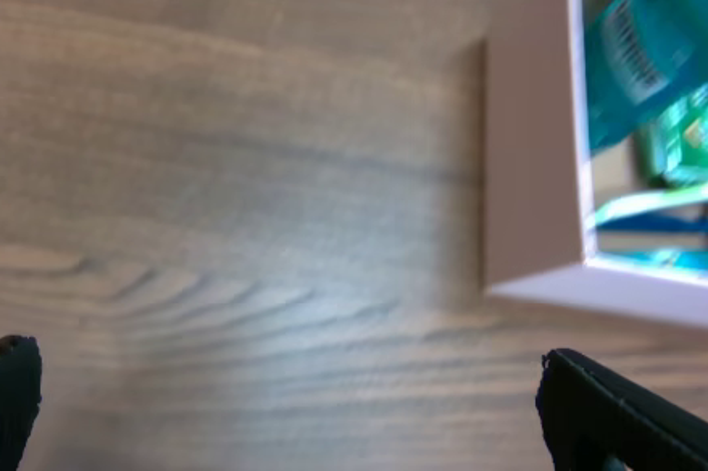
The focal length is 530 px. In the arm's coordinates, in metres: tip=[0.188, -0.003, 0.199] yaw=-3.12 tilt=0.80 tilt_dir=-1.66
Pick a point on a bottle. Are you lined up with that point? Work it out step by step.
Bottle: at (684, 34)
Where the gripper would land if lowered straight down: (240, 365)
Gap right in the picture ~ 0.203 m
Gap up in the picture ~ 0.153 m
Picture right, in the arm's axes = (cos(yaw), sin(yaw)) = (cos(-3.12), sin(-3.12)) = (-1.000, -0.022)
Picture up, in the arm's axes = (-sin(yaw), cos(yaw)) = (0.022, -1.000)
Move = gap right * picture right + gap up * picture up = 0.203 * (-1.000, -0.022) + 0.153 * (0.022, -1.000) = (-0.200, -0.157) m
Goal = tip + move = (0.188, -0.003) + (-0.200, -0.157) = (-0.012, -0.160) m
Distance to move = sqrt((-0.200)**2 + (-0.157)**2) = 0.254 m
Lined up (within 0.02 m)? 0.254 >= 0.02, so no
